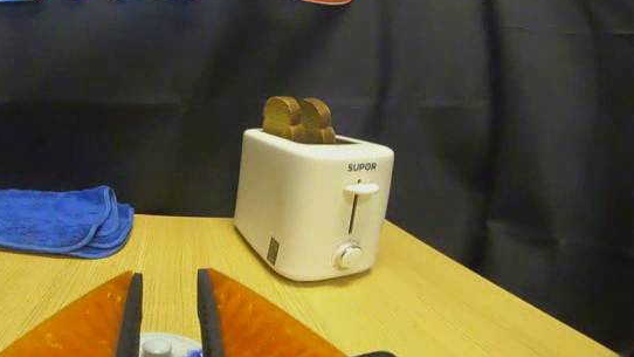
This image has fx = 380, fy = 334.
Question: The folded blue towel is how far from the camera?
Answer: Close to 336 millimeters.

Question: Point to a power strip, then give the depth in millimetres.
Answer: There isn't a power strip in this view.

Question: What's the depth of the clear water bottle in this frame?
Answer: I don't see any clear water bottle in this image.

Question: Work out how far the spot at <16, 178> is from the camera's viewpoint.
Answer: Close to 422 millimeters.

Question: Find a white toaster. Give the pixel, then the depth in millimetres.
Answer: <314, 204>, 355 millimeters

